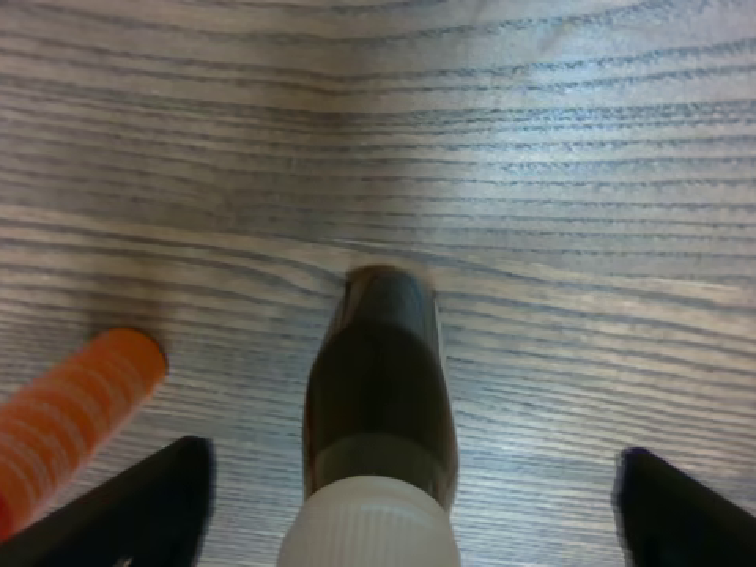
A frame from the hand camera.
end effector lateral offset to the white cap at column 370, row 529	left 5 millimetres
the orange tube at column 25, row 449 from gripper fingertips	96 millimetres
